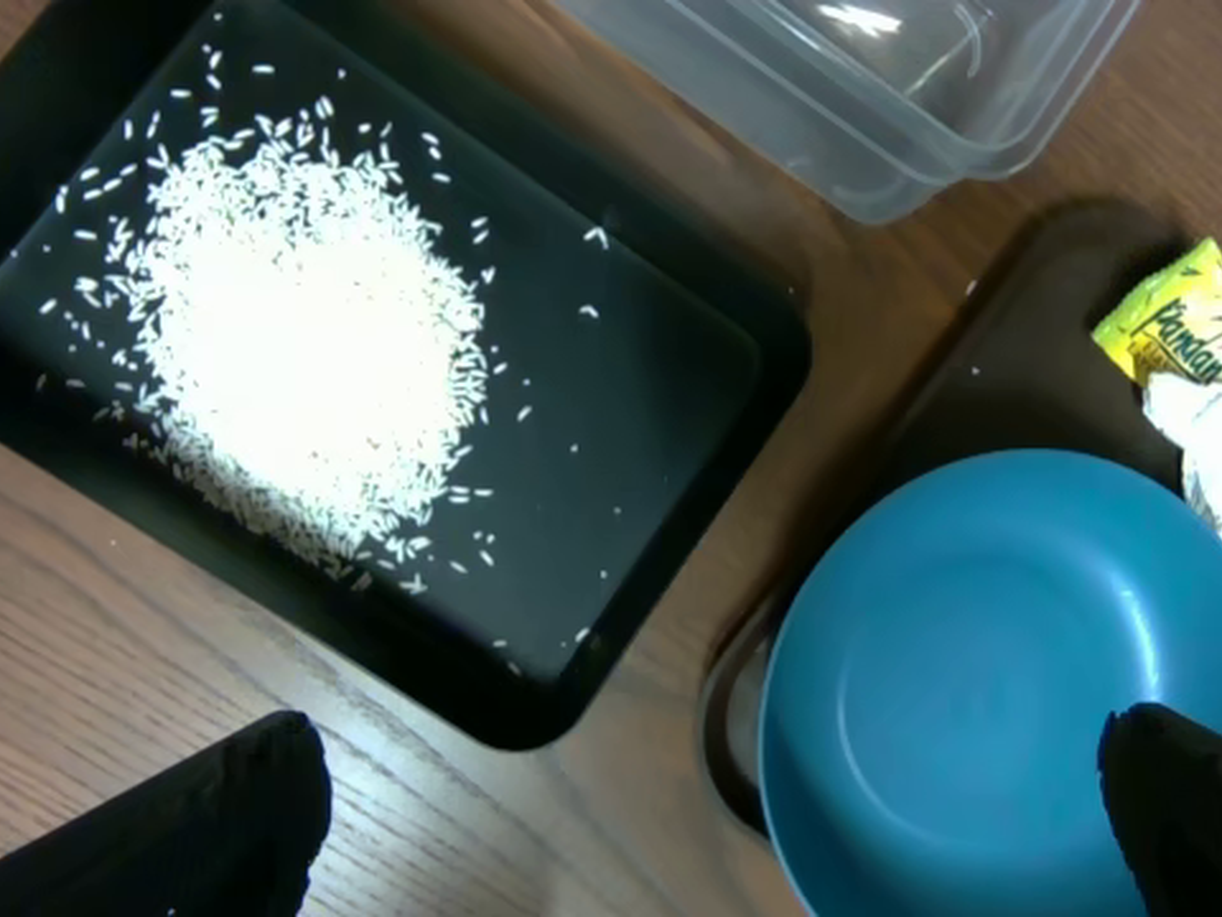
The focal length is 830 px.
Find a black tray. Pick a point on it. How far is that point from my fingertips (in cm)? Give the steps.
Where the fingertips would meet: at (698, 755), depth ~ 9.5 cm
Black tray: at (650, 357), depth ~ 32.5 cm
Ahead = object depth - fingertip depth = 32.5 - 9.5 = 23.0 cm
Right of the fingertips ~ -2.1 cm
Down from the fingertips ~ -7.5 cm
Straight-line distance = sqrt(ahead**2 + right**2 + down**2) = sqrt(23.0**2 + (-2.1)**2 + (-7.5)**2) = 24.3 cm
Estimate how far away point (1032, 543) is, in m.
0.335
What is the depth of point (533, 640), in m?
0.316
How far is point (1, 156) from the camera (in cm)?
28.1
